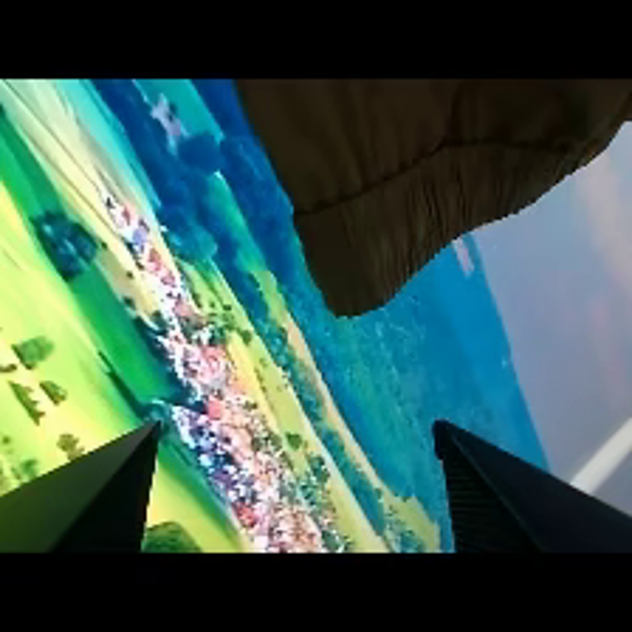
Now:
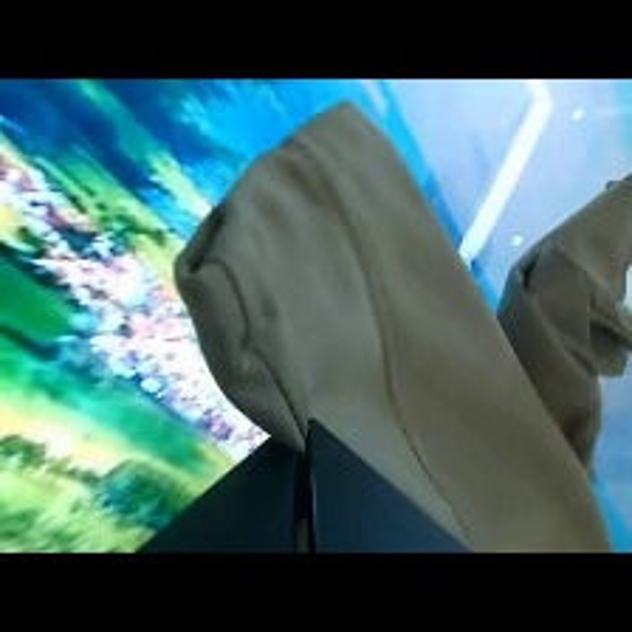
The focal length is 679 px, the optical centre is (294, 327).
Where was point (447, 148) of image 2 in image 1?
[496, 286]
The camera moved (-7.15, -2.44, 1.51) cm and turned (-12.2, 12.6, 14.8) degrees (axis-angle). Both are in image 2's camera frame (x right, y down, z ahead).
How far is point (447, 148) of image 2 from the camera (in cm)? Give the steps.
Same point in image 1: (496, 286)
Lens distortion: small
Corrected for the turn = (496, 286) rotated by (12.2, -12.6, -14.8) degrees = (311, 110)
Shift in x = 311 - 447 = -136 px
Pixels from centre = 311 - 294 = 17 px
Depth = (focal length * move right - pixels from centre * move ahead) / shift = (679 * (-7.15) - 17 * 1.51) / (-136) = (-4854.85 - 25.67) / (-136) = -4880.52 / (-136) = 35.9 cm
